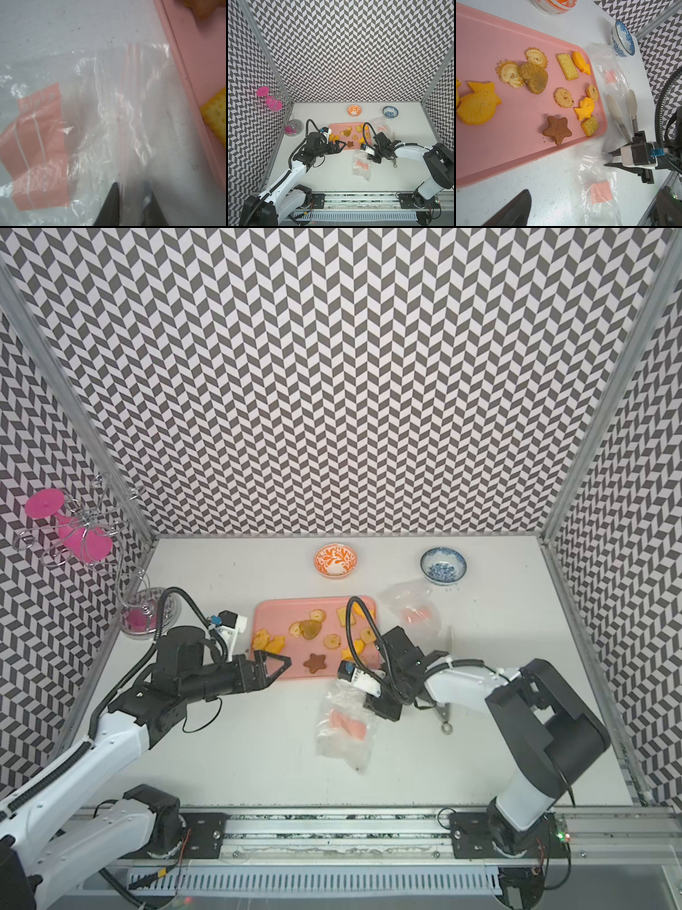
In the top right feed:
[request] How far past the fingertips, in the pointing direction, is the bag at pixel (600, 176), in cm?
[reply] 15.6
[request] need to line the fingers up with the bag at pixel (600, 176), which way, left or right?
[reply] right
